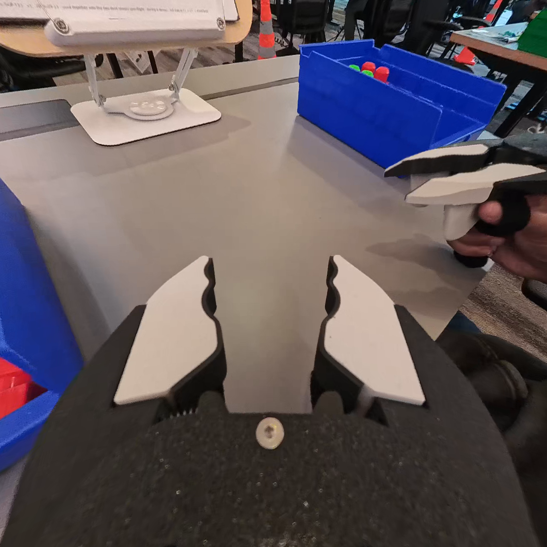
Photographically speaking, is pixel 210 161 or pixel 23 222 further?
pixel 210 161

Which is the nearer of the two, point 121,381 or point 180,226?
point 121,381

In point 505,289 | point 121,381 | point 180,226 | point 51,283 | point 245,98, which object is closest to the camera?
point 121,381

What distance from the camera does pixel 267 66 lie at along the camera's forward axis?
64.3cm

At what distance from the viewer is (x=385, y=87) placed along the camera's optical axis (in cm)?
32.2

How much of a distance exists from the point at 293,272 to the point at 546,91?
2.80 meters

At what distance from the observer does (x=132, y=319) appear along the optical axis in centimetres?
8.2

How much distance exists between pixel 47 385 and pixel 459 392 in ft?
0.57

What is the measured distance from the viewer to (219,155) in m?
0.37

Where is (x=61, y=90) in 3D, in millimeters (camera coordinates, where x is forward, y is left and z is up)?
(449, 415, 358)

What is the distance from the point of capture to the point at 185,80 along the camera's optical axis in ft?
1.74

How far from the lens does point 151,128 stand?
1.284ft

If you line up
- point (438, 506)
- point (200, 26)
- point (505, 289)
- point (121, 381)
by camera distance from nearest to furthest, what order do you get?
point (438, 506) → point (121, 381) → point (200, 26) → point (505, 289)

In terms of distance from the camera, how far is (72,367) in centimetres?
15.5

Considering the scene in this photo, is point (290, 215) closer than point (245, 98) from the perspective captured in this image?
Yes

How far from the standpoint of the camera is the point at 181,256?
0.25m

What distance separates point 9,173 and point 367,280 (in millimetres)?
458

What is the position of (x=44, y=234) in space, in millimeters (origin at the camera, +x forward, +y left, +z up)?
(252, 252, 42)

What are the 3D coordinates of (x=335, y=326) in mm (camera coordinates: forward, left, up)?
(79, -21, -18)

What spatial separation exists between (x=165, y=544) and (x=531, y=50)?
1921 millimetres

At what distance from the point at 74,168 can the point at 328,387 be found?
0.42 m

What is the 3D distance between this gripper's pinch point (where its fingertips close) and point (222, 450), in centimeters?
10.7

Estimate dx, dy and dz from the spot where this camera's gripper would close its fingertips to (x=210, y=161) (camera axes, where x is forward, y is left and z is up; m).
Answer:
(0.216, 0.097, 0.165)

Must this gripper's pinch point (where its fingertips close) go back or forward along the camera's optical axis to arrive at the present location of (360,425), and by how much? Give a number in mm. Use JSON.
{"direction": "back", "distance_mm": 93}

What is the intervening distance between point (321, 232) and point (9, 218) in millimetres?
301

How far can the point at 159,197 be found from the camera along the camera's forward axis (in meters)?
0.30

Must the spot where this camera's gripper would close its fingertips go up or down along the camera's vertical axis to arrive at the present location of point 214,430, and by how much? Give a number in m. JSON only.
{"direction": "down", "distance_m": 0.043}
